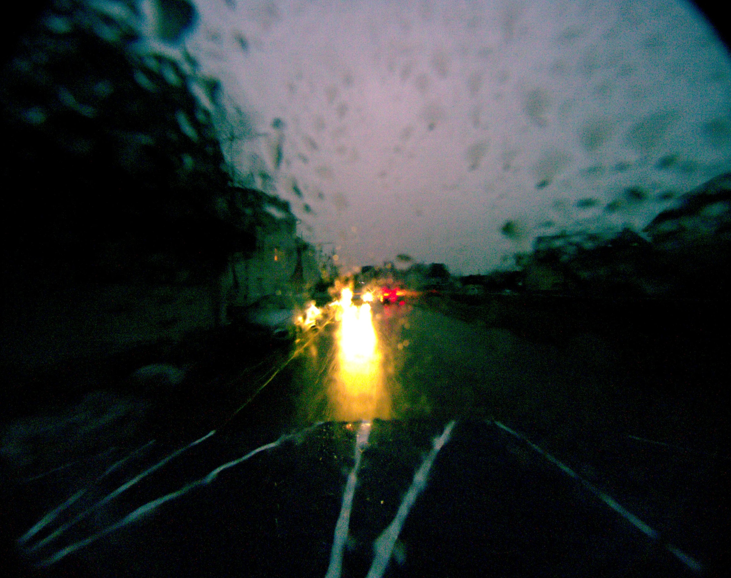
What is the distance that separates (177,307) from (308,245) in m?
23.8

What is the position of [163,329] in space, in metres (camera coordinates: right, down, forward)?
(-5.79, 1.08, 7.31)

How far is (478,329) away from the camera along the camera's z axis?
9.90m

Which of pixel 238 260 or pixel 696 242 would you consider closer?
pixel 238 260

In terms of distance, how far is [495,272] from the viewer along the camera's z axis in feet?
109

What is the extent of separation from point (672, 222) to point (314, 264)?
3574 centimetres

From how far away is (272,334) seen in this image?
21.7 ft

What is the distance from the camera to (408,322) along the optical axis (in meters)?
12.6

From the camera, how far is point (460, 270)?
46.5m

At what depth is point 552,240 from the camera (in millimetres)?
46461

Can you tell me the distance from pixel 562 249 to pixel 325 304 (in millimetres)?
44906

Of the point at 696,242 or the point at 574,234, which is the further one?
the point at 574,234

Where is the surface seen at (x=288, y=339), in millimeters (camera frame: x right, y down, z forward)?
(-2102, 1262, 6852)

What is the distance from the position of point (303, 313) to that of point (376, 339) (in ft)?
8.27

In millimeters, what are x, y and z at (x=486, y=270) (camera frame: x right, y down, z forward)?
(15617, -2778, 33442)

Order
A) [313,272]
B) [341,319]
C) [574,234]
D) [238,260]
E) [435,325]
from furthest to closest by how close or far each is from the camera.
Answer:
[574,234] > [313,272] > [238,260] > [341,319] > [435,325]

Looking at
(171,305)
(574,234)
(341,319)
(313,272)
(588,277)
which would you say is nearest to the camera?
(171,305)

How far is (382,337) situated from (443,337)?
79.7 inches

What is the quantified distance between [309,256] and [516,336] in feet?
92.3

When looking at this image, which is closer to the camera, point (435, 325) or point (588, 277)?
point (435, 325)

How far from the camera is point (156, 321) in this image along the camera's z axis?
707 cm

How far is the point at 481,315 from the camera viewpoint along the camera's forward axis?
39.4ft

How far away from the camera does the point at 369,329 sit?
10.8m
